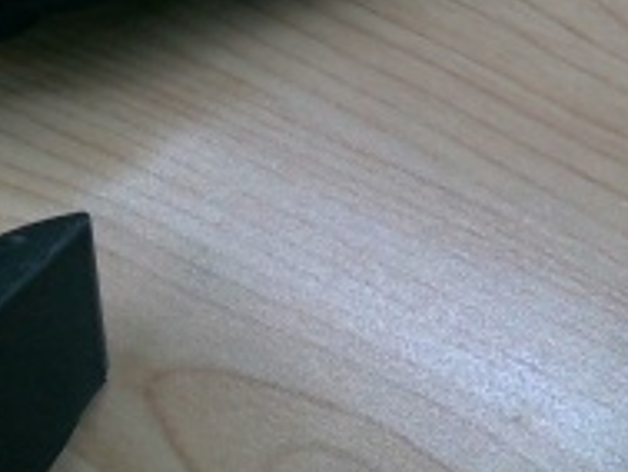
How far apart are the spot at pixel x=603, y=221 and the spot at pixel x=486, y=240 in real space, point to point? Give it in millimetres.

Around 19 mm.

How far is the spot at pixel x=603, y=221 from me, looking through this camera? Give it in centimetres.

Around 11.4 cm.

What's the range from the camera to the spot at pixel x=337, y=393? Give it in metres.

Around 0.108 m.

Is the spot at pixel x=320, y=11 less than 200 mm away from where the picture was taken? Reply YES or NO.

YES.

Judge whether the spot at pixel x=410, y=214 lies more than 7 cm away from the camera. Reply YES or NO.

YES.

